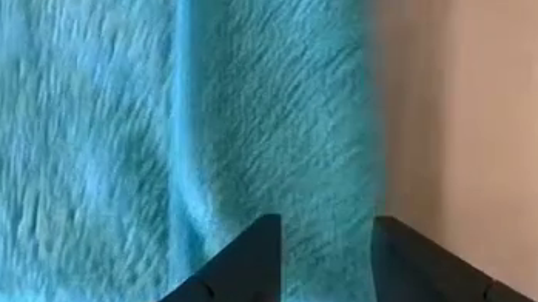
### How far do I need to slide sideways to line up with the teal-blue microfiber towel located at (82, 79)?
6.1 cm left

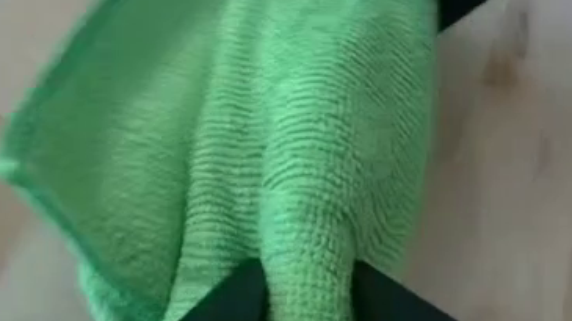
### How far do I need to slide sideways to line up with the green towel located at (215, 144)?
2.1 cm left

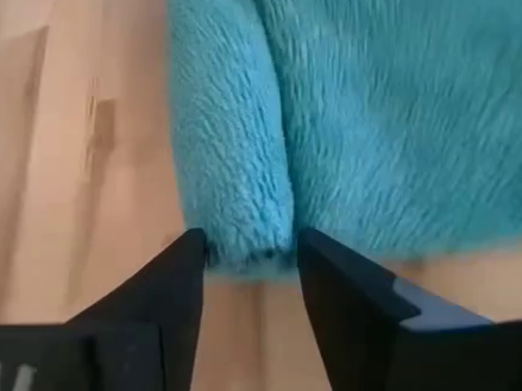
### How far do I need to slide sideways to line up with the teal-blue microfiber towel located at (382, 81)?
4.1 cm right

